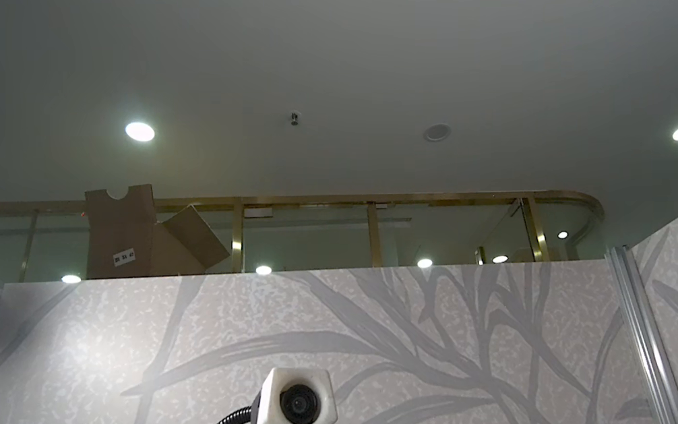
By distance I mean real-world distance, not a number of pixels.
Euclidean the spot at pixel (x=45, y=296)–the spot at pixel (x=592, y=295):
887mm
the spot at pixel (x=422, y=54) z-depth:
1895mm
the spot at pixel (x=104, y=28) z distance from camera:
1753mm
estimated depth of the spot at pixel (x=312, y=371):
229mm
d(the spot at pixel (x=312, y=371), the spot at pixel (x=104, y=28)):
1859mm
closest between the spot at pixel (x=45, y=296) and the spot at pixel (x=97, y=63):
the spot at pixel (x=45, y=296)
distance the spot at pixel (x=422, y=54) to the spot at pixel (x=391, y=363):
1479mm
the spot at pixel (x=391, y=363) depth estimate:
695mm
